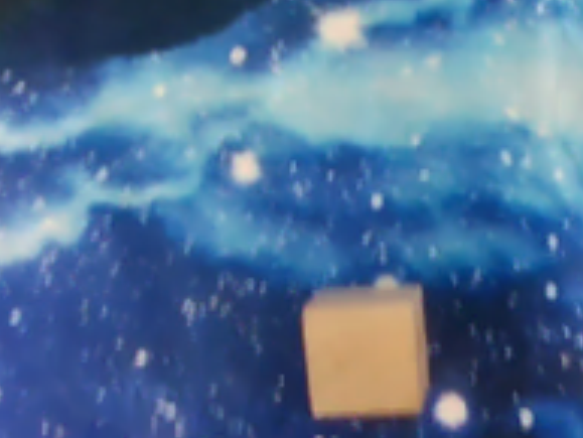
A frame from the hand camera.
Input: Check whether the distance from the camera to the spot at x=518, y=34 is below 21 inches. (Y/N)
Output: Y
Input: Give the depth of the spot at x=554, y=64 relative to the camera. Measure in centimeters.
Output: 37.6 centimeters
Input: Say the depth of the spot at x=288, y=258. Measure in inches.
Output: 15.6 inches
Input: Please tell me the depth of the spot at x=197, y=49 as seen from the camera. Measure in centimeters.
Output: 39.3 centimeters
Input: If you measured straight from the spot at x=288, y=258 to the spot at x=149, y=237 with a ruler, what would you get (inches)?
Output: 1.6 inches
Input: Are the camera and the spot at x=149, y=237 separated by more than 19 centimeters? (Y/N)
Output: Y
